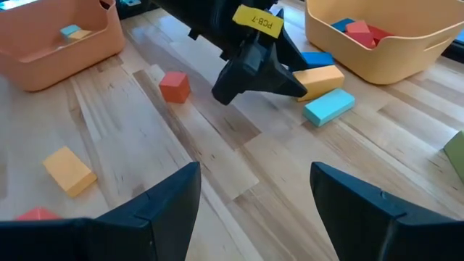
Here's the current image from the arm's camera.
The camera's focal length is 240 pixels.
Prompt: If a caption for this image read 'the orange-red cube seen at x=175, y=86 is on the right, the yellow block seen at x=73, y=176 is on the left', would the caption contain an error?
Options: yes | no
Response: no

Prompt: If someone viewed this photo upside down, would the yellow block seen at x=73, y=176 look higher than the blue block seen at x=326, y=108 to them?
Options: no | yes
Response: yes

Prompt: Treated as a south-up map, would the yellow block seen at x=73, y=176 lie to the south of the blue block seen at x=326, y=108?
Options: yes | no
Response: no

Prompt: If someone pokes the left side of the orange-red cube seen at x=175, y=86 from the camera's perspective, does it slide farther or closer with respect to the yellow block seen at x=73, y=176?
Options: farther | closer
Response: farther

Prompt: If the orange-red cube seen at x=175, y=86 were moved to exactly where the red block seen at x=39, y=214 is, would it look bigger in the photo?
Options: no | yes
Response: yes

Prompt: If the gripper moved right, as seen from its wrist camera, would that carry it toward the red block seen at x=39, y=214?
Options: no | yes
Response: no

